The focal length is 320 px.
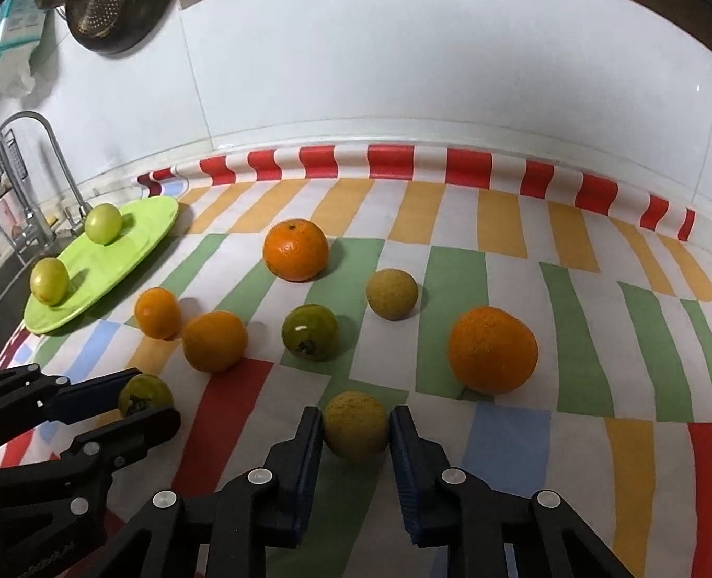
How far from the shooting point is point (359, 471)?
11.5 cm

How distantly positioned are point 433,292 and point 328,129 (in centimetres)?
22.6

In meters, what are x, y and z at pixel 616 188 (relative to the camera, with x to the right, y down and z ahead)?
(0.252, -0.109, 0.229)

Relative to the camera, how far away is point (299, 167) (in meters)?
0.327

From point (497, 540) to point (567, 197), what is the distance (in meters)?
0.312

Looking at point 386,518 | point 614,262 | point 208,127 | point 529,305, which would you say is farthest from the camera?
point 208,127

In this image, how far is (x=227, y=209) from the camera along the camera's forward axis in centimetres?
30.6

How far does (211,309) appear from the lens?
0.647 feet

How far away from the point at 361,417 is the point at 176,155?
0.434 meters

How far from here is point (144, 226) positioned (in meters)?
0.306

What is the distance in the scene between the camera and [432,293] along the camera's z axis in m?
0.188

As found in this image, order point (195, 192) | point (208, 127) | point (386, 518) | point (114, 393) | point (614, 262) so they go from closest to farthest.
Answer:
point (386, 518) → point (114, 393) → point (614, 262) → point (208, 127) → point (195, 192)

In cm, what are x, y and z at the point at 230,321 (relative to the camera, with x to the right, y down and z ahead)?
(-6.4, 1.5, 15.4)

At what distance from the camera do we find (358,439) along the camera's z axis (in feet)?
0.337

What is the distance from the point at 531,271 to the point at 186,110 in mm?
417

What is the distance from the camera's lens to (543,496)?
0.193 feet

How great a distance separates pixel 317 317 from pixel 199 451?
0.087m

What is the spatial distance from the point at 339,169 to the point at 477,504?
31.5cm

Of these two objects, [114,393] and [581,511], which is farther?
[114,393]

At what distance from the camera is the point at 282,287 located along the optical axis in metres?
0.205

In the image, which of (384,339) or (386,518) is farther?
(384,339)

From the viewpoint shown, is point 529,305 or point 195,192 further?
point 195,192

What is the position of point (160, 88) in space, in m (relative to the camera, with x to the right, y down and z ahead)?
(-0.250, -0.272, 0.303)
